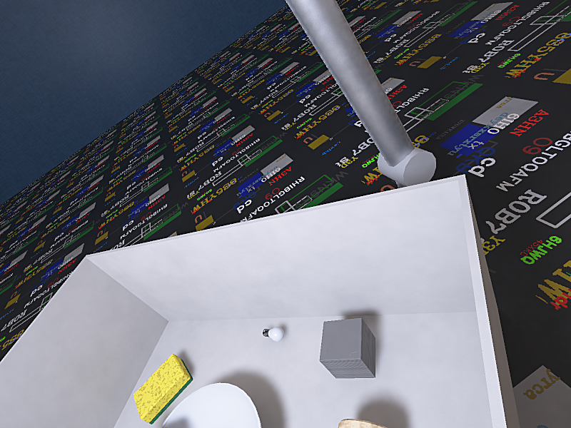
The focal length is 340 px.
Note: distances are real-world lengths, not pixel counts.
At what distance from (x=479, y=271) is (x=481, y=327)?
4.1 cm

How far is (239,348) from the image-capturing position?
570mm

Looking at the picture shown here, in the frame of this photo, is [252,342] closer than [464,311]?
No

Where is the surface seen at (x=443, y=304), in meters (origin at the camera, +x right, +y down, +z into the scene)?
(0.201, 0.116, 0.434)

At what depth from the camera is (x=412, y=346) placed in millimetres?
435

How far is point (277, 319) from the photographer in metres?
0.575

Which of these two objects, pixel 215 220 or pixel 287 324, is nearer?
pixel 287 324

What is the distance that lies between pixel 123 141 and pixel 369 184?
2.175 metres

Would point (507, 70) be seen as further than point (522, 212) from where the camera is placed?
Yes

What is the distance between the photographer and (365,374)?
1.402 feet

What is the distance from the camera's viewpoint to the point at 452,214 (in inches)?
12.85

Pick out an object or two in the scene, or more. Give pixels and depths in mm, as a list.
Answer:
- sponge (162, 389): 554 mm
- bulb (274, 333): 530 mm
- block (348, 349): 416 mm

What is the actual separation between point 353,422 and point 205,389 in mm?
232

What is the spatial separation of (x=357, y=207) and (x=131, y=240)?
0.959m

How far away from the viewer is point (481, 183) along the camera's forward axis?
571 millimetres

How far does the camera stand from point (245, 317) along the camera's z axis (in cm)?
60.8

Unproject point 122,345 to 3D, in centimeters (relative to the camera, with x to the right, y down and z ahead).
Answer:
(-29.6, 23.9, 62.0)

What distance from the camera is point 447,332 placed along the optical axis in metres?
0.426
